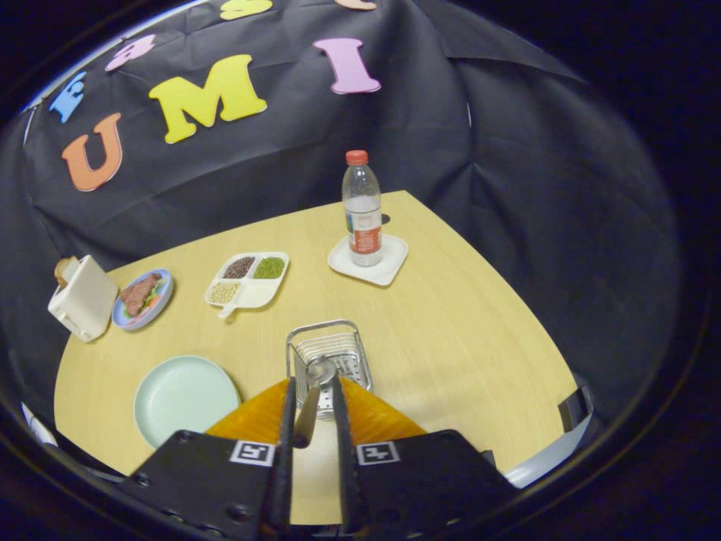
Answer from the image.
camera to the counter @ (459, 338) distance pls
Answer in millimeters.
~311 millimetres.
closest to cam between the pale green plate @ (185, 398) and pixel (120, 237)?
The pale green plate @ (185, 398).
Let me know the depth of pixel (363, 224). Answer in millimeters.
~372 millimetres.
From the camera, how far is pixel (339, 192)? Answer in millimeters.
~818 millimetres.
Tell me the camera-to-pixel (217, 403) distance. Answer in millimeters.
~231 millimetres.
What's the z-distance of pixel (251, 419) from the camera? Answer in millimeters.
~79 millimetres.
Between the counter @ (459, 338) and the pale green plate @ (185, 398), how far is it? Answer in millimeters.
~409 millimetres.
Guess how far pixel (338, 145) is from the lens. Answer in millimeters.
~705 millimetres.
